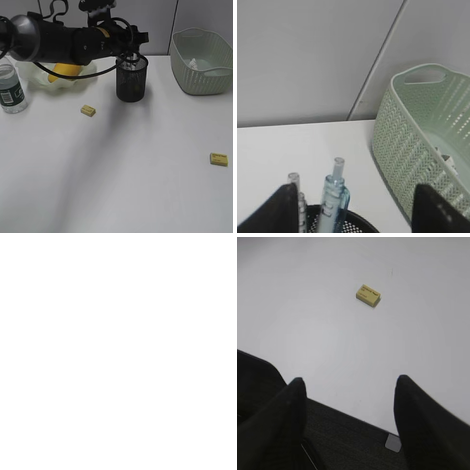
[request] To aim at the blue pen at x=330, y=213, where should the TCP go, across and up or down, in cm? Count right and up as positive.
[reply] [-1.1, -2.4]
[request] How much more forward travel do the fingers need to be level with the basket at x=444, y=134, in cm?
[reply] 28.3
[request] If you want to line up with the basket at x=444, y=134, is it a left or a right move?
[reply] right
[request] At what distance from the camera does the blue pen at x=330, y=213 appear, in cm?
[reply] 15.5
